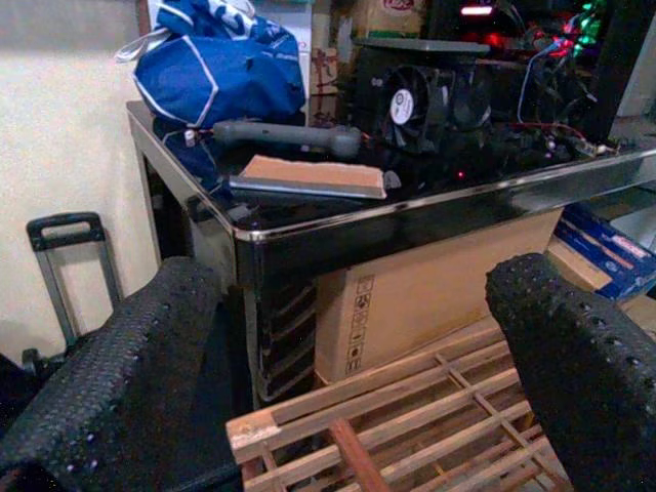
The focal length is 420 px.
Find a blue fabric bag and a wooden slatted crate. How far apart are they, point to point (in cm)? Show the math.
Blue fabric bag: at (223, 64), depth ≈ 64.4 cm
Wooden slatted crate: at (426, 420), depth ≈ 47.5 cm
Difference in the image plane ≈ 55.4 cm
Depth difference = 64.4 - 47.5 = 16.9 cm
Distance = √(difference in the image plane² + depth difference²) = √(55.4² + 16.9²) = 57.9 cm
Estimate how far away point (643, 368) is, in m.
0.06
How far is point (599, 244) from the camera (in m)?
0.77
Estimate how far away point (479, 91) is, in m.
0.73
